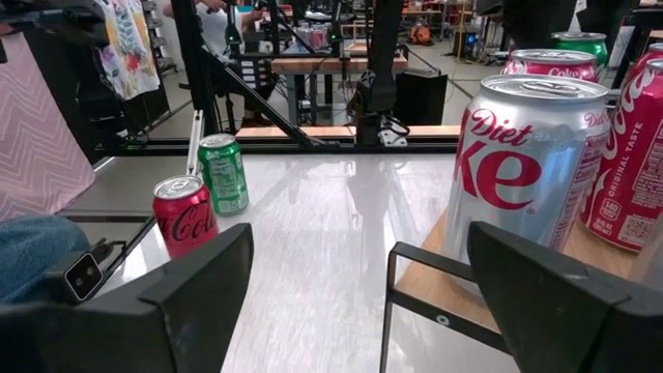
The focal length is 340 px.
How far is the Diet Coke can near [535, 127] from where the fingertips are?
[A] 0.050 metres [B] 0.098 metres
[B]
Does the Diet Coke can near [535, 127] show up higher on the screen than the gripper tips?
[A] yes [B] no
[A]
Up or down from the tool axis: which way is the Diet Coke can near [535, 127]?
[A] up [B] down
[A]
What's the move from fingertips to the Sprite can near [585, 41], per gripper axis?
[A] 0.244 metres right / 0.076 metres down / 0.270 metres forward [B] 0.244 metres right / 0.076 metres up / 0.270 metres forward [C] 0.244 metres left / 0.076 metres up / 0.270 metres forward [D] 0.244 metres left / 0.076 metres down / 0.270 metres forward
[B]
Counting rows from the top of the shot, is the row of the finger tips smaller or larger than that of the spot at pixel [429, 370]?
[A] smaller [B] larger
[A]
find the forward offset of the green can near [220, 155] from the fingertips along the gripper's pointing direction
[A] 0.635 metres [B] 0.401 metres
[B]
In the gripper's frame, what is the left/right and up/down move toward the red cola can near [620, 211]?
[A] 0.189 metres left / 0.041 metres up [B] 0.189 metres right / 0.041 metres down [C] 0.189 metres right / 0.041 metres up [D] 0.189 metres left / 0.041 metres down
[B]
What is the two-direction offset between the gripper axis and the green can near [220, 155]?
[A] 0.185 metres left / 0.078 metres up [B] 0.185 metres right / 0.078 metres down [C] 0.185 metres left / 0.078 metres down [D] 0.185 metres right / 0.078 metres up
[C]
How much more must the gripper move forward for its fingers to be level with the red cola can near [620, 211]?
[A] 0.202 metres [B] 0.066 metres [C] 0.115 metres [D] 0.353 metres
[C]
